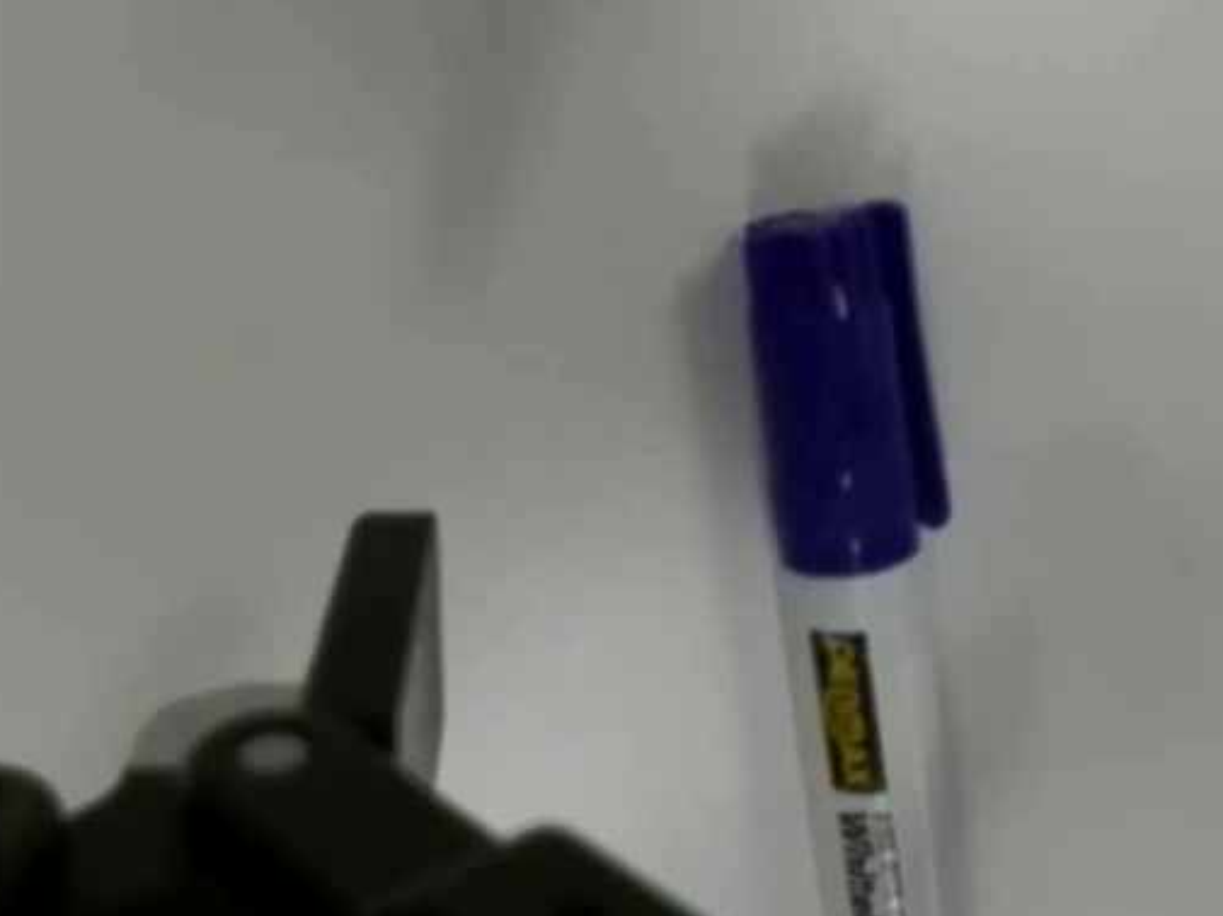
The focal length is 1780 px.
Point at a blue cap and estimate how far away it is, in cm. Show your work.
Pixel: (858, 476)
Endpoints: (818, 211), (870, 573)
Apparent size = √((870 − 818)² + (573 − 211)²) = 366 px
Real size ≈ 4.0 cm
Distance = focal length × real size / apparent size = 1780 × 4.0 / 366 = 19.5 cm
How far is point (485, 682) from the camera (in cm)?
20.9
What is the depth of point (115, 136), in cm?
19.1
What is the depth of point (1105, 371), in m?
0.205
